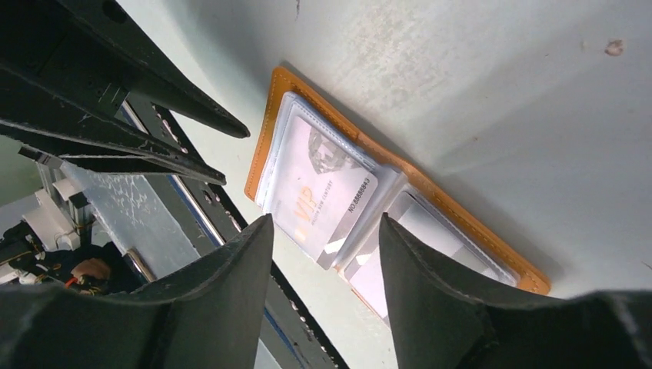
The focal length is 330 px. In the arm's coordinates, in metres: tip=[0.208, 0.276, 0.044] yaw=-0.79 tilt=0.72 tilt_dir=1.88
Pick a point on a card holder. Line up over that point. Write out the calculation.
Card holder: pixel (530, 280)
Going straight down, the gripper lands at: (356, 196)
Gap right in the picture ~ 0.081 m
Gap up in the picture ~ -0.007 m
Picture right, in the arm's axes = (cos(yaw), sin(yaw)) = (cos(-0.79), sin(-0.79)) = (0.704, -0.710)
Picture up, in the arm's axes = (-sin(yaw), cos(yaw)) = (0.710, 0.704)
Move = gap right * picture right + gap up * picture up = 0.081 * (0.704, -0.710) + (-0.007) * (0.710, 0.704) = (0.052, -0.062) m
New position = tip + move = (0.208, 0.276) + (0.052, -0.062) = (0.260, 0.214) m
Length of the move = sqrt(0.052**2 + (-0.062)**2) = 0.081 m
Lined up already (within 0.02 m)? 0.081 >= 0.02, so no
